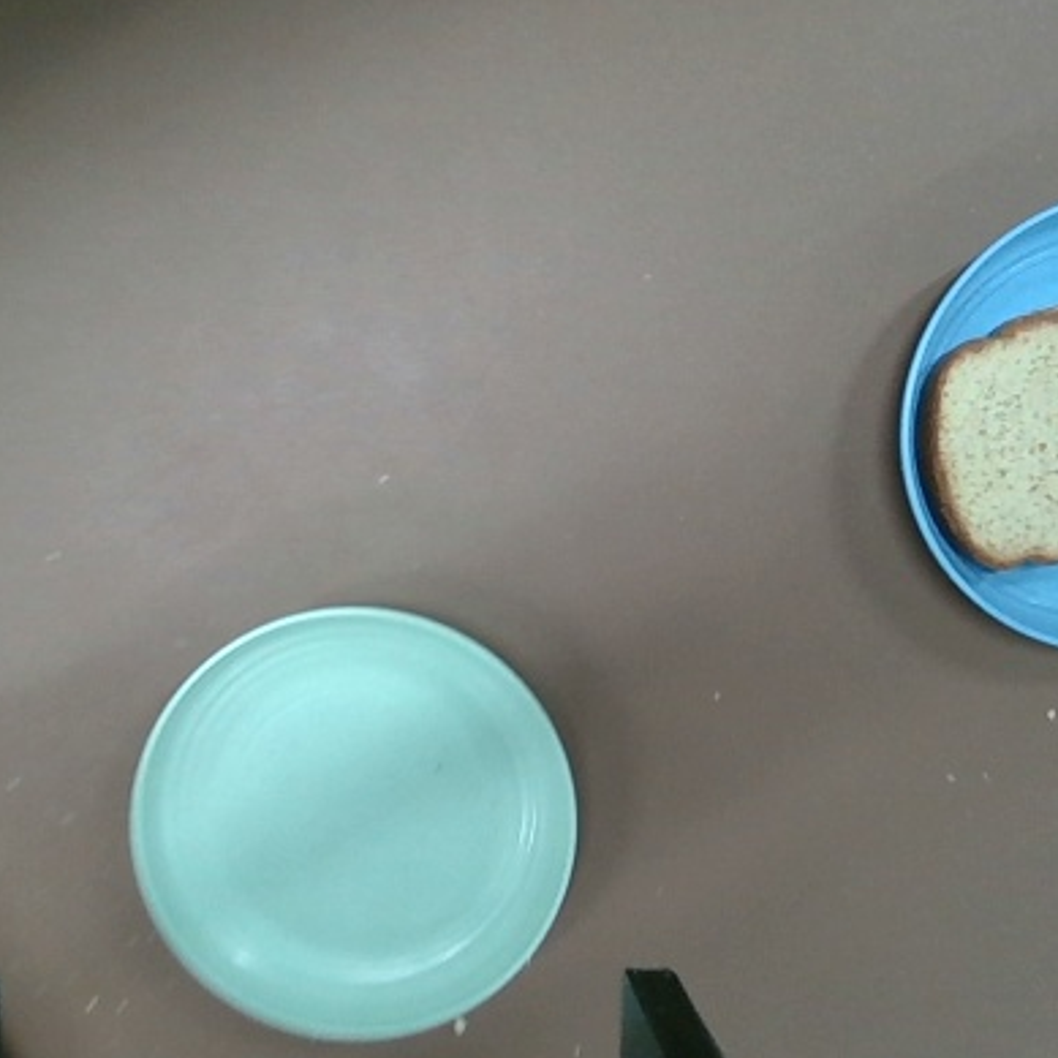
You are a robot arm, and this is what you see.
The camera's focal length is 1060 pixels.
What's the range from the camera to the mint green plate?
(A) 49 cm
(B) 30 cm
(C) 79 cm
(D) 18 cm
A
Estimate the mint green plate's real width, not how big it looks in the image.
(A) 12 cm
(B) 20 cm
B
